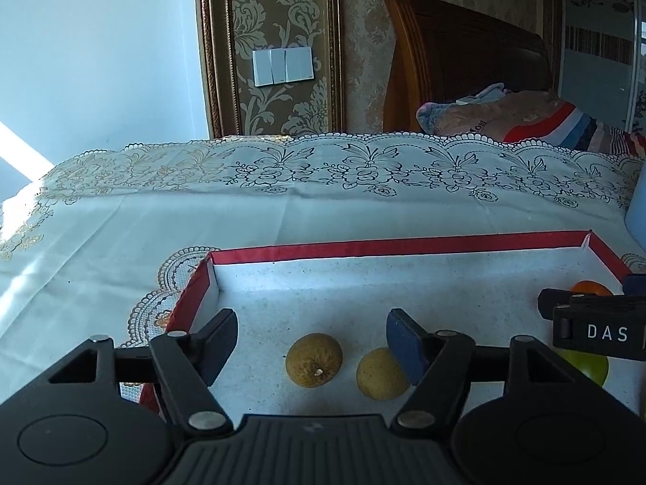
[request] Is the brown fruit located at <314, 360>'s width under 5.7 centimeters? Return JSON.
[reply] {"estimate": true}
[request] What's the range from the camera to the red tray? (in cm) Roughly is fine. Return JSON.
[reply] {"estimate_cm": 24}
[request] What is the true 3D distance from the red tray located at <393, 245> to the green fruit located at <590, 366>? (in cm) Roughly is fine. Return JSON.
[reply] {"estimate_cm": 15}
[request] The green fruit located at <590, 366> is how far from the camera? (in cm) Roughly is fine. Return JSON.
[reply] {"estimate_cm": 14}
